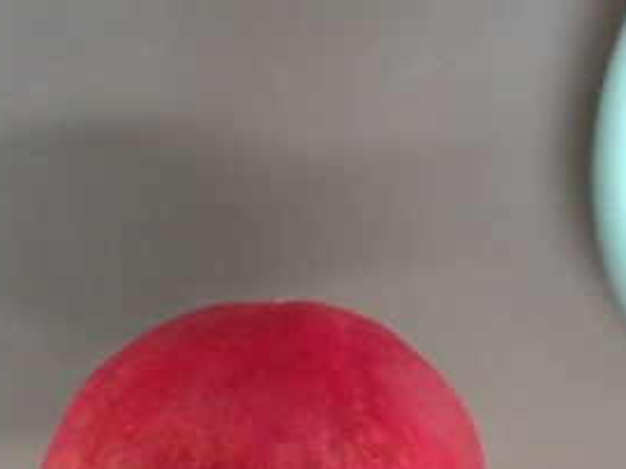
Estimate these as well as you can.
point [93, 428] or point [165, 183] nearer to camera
point [93, 428]

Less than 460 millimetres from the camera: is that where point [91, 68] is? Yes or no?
yes

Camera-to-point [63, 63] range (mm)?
281

